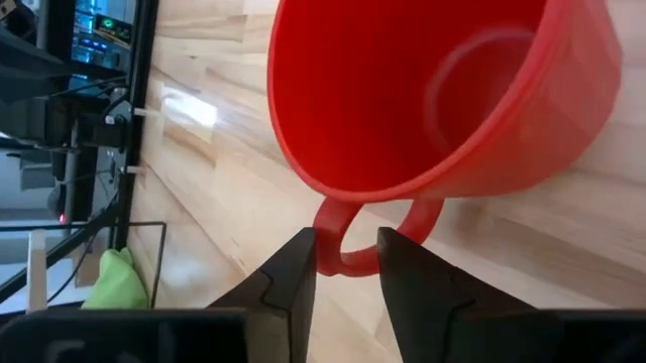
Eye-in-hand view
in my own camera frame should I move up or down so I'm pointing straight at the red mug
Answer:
Up.
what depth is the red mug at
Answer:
Approx. 146 millimetres.
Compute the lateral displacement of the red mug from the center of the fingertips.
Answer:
44 millimetres to the right.
